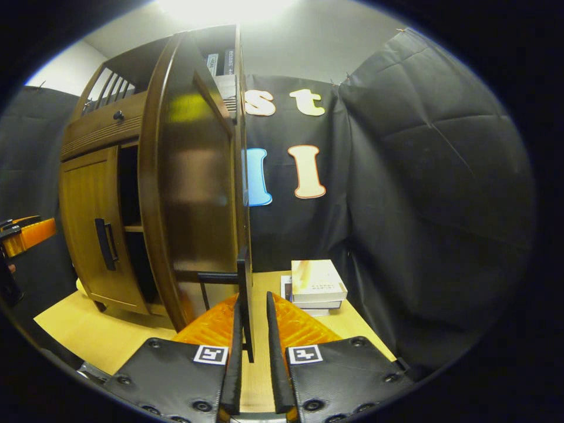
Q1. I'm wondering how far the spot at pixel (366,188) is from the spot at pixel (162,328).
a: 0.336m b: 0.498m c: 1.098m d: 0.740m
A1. c

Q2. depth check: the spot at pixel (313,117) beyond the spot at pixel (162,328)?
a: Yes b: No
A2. a

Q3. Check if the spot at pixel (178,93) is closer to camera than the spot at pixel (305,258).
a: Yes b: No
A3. a

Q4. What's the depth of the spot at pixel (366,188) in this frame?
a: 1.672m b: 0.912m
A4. b

